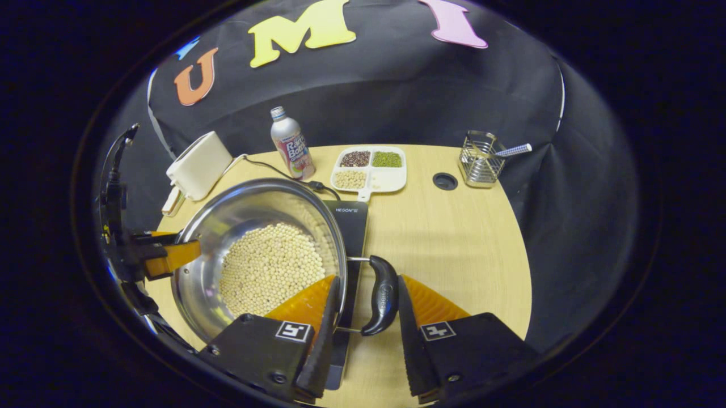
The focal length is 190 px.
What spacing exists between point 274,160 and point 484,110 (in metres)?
0.671

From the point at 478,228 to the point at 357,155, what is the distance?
324mm

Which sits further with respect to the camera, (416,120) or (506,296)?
(416,120)

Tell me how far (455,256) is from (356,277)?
0.153 m

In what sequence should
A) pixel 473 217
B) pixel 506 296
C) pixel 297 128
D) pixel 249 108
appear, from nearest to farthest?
pixel 506 296
pixel 473 217
pixel 297 128
pixel 249 108

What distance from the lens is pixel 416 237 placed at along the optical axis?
10.98 inches

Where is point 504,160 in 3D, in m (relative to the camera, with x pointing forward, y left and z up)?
(0.250, -0.253, 0.099)

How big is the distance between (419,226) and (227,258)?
31.5 cm

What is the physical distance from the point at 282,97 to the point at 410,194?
541mm

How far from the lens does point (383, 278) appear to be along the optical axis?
131 millimetres

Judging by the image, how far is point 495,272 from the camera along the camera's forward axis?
21.8 centimetres

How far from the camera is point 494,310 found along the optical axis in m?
0.177

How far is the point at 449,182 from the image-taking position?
1.132ft

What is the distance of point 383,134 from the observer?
551 mm

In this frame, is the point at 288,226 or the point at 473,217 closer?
the point at 288,226

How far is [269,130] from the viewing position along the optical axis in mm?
568

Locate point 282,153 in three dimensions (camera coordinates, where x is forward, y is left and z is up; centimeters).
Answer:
(35.4, 17.7, 13.4)

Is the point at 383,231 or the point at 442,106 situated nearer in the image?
the point at 383,231

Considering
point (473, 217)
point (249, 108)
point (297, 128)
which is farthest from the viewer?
point (249, 108)

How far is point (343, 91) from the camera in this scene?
439 mm

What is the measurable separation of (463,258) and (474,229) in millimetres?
65

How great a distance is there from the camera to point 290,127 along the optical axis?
1.023 ft

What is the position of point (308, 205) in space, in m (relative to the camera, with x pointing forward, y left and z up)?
(0.198, 0.061, 0.003)
